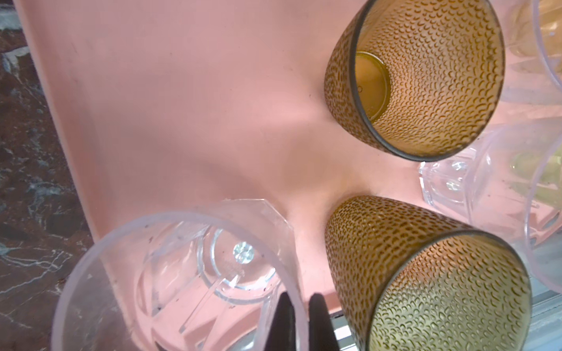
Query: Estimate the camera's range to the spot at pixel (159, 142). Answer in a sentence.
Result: From where the picture was taken, the spot at pixel (159, 142) is about 17.1 cm away.
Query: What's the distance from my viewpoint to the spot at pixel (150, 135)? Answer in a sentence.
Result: The distance between the lens and the spot at pixel (150, 135) is 17.0 cm.
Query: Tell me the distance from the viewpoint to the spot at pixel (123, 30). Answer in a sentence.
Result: The spot at pixel (123, 30) is at a depth of 15.8 cm.
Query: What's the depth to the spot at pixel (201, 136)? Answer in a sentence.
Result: The camera is separated from the spot at pixel (201, 136) by 17.4 cm.
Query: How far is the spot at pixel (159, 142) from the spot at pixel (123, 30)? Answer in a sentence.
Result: A straight line from the spot at pixel (159, 142) to the spot at pixel (123, 30) would be 6.2 cm long.
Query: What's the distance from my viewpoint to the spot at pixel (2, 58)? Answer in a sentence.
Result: In camera coordinates, the spot at pixel (2, 58) has a depth of 15.8 cm.
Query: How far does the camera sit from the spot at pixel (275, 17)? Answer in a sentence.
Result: In camera coordinates, the spot at pixel (275, 17) has a depth of 16.6 cm.
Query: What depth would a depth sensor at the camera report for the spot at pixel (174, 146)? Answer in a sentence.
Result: The photo places the spot at pixel (174, 146) at a depth of 17.3 cm.
